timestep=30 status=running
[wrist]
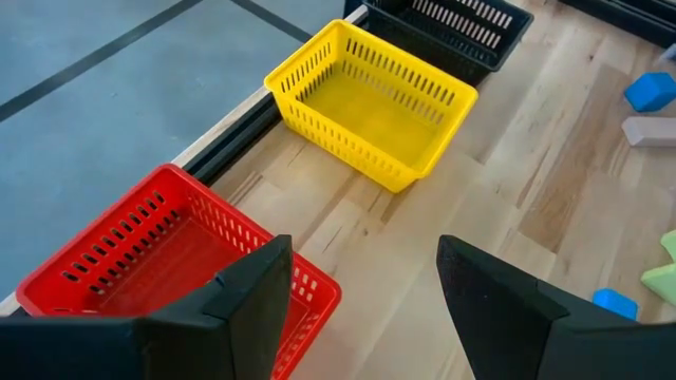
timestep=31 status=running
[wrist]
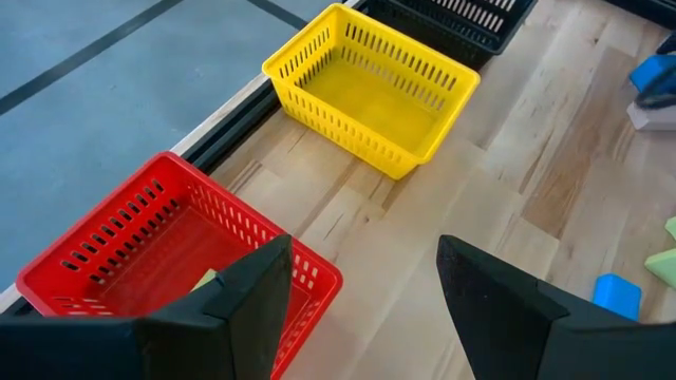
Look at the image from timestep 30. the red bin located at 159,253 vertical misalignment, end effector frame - 77 mm down
